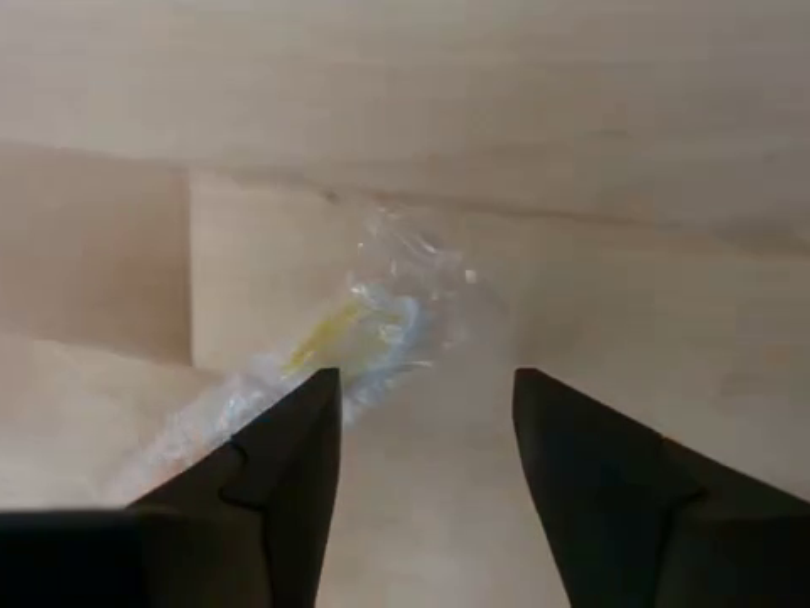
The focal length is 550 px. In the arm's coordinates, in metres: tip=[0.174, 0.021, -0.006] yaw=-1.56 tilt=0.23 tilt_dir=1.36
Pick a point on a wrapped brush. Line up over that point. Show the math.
Wrapped brush: at (334, 345)
Going straight down, the gripper lands at: (441, 374)
Gap right in the picture ≈ -0.024 m
Gap up in the picture ≈ 0.005 m
Picture right, in the arm's axes = (cos(yaw), sin(yaw)) = (cos(-1.56), sin(-1.56)) = (0.011, -1.000)
Picture up, in the arm's axes = (-sin(yaw), cos(yaw)) = (1.000, 0.011)
Move = gap right × picture right + gap up × picture up = -0.024 × (0.011, -1.000) + 0.005 × (1.000, 0.011) = (0.005, 0.024) m
New position = tip + move = (0.174, 0.021) + (0.005, 0.024) = (0.179, 0.045) m
Distance to move = √(0.005² + 0.024²) = 0.025 m
Lined up before the move (within 0.02 m)? 0.025 ≥ 0.02, so no
